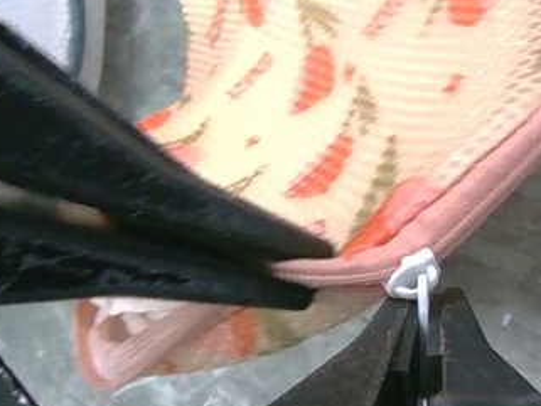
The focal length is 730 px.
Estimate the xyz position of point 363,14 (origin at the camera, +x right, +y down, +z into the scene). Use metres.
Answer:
(0.022, -0.044, 0.171)

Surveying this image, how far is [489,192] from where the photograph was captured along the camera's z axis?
0.425ft

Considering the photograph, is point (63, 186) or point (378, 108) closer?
point (63, 186)

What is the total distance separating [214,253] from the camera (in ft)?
0.416

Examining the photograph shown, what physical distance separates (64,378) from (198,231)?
0.858 feet

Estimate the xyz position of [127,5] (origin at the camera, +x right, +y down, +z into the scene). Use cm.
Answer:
(-6.8, -9.8, 39.4)

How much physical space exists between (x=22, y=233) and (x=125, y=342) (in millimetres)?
56

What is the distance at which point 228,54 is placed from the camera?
0.652 ft

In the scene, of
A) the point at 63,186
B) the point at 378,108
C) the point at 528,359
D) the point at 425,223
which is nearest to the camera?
the point at 63,186

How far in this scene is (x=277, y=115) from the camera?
0.174m

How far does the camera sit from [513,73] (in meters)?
0.137

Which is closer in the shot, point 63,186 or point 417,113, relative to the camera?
point 63,186

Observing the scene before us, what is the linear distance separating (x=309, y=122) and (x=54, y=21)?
22.0cm

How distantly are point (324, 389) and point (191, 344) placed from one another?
0.225 feet

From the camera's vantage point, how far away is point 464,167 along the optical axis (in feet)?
0.432

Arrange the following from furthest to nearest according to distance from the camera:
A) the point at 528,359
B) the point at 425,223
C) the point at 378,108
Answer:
the point at 528,359, the point at 378,108, the point at 425,223

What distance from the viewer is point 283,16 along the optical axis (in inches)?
7.42

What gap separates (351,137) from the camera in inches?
6.09

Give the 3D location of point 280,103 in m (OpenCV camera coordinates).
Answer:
(0.003, -0.023, 0.176)

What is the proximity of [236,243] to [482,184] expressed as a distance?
45 millimetres

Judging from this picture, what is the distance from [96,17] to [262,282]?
262 millimetres

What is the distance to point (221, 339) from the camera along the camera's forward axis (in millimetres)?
154

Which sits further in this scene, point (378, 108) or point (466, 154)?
point (378, 108)
